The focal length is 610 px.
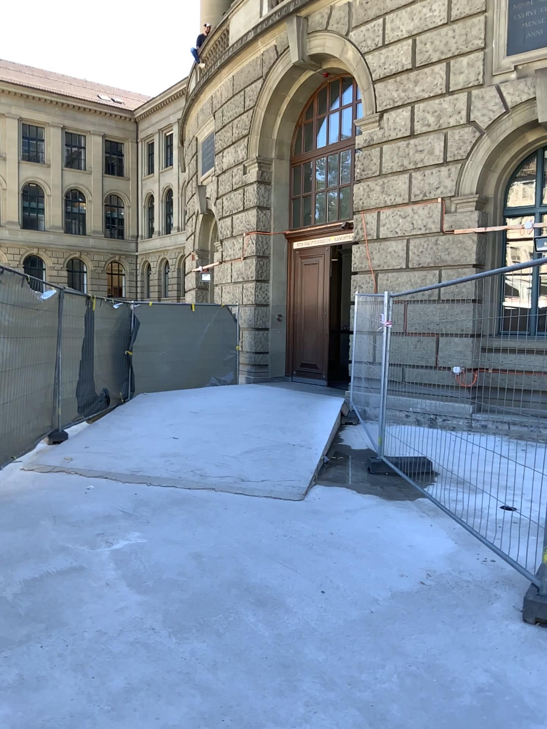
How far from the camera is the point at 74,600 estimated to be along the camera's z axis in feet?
10.6

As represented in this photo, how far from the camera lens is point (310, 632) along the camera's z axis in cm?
295

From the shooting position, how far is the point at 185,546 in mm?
4066

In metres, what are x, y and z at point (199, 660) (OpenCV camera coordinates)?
(-0.33, 1.32, 2.67)

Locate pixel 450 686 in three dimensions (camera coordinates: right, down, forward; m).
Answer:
(0.74, 1.37, 2.57)

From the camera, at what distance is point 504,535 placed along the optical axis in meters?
3.85

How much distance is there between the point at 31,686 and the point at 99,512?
2291 mm

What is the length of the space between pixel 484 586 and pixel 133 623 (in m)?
2.03

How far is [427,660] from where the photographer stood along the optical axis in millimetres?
2752

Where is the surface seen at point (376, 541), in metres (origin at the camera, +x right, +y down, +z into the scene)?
(0.72, 1.26, 4.29)

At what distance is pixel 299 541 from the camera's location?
167 inches

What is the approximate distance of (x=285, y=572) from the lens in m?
3.68

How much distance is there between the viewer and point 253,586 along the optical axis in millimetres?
3457

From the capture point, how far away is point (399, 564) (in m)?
3.88
